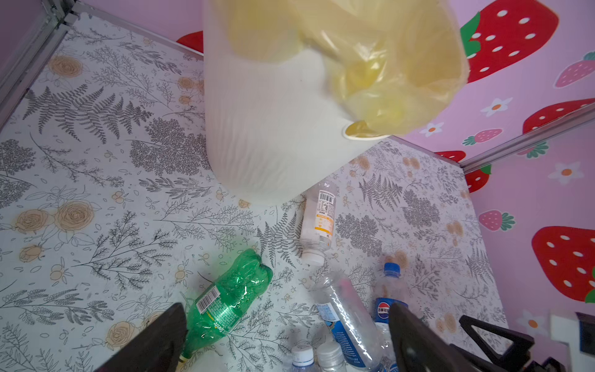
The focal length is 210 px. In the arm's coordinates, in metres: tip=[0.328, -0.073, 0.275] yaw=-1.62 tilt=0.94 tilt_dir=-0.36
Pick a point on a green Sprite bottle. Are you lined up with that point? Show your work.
Green Sprite bottle: pixel (228, 303)
Spot straight below the gripper: (224, 302)
Gap right in the picture: about 0.005 m
Gap up in the picture: about -0.001 m
Picture right, in the arm's axes = (cos(yaw), sin(yaw)) = (cos(-1.62), sin(-1.62)) = (-0.049, -0.999)
Picture up, in the arm's axes = (-sin(yaw), cos(yaw)) = (0.999, -0.049)
Move = gap right * picture right + gap up * picture up = 0.005 * (-0.049, -0.999) + (-0.001) * (0.999, -0.049) = (-0.001, -0.005) m
Target = tip + move = (0.328, -0.073) + (-0.001, -0.005) = (0.327, -0.078) m
Length of the move = sqrt((-0.001)^2 + (-0.005)^2) = 0.005 m
Lined up (within 0.02 m)? 0.005 < 0.02, so yes
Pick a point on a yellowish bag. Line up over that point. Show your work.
Yellowish bag: pixel (386, 64)
Spot straight below the gripper: (224, 302)
Gap right in the picture: about 0.037 m
Gap up in the picture: about 0.112 m
Picture right, in the arm's axes = (cos(yaw), sin(yaw)) = (cos(-1.62), sin(-1.62)) = (-0.049, -0.999)
Picture up, in the arm's axes = (-sin(yaw), cos(yaw)) = (0.999, -0.049)
Move = gap right * picture right + gap up * picture up = 0.037 * (-0.049, -0.999) + 0.112 * (0.999, -0.049) = (0.110, -0.042) m
Target = tip + move = (0.328, -0.073) + (0.110, -0.042) = (0.438, -0.115) m
Length of the move = sqrt(0.110^2 + (-0.042)^2) = 0.118 m
Lined up already (within 0.02 m)? 0.118 >= 0.02, so no
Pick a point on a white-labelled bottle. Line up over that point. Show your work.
White-labelled bottle: pixel (318, 222)
Spot straight below the gripper: (224, 302)
Gap right in the picture: about 0.150 m
Gap up in the picture: about 0.118 m
Picture right, in the arm's axes = (cos(yaw), sin(yaw)) = (cos(-1.62), sin(-1.62)) = (-0.049, -0.999)
Picture up, in the arm's axes = (-sin(yaw), cos(yaw)) = (0.999, -0.049)
Move = gap right * picture right + gap up * picture up = 0.150 * (-0.049, -0.999) + 0.118 * (0.999, -0.049) = (0.111, -0.156) m
Target = tip + move = (0.328, -0.073) + (0.111, -0.156) = (0.439, -0.229) m
Length of the move = sqrt(0.111^2 + (-0.156)^2) = 0.191 m
Lined up already (within 0.02 m)? 0.191 >= 0.02, so no
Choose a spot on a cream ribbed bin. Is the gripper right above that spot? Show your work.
Cream ribbed bin: pixel (273, 128)
Spot straight below the gripper: (224, 302)
Gap right in the picture: about 0.007 m
Gap up in the picture: about 0.139 m
Picture right, in the arm's axes = (cos(yaw), sin(yaw)) = (cos(-1.62), sin(-1.62)) = (-0.049, -0.999)
Picture up, in the arm's axes = (-sin(yaw), cos(yaw)) = (0.999, -0.049)
Move = gap right * picture right + gap up * picture up = 0.007 * (-0.049, -0.999) + 0.139 * (0.999, -0.049) = (0.139, -0.014) m
Target = tip + move = (0.328, -0.073) + (0.139, -0.014) = (0.467, -0.087) m
Length of the move = sqrt(0.139^2 + (-0.014)^2) = 0.140 m
Lined up (within 0.02 m)? 0.140 >= 0.02, so no
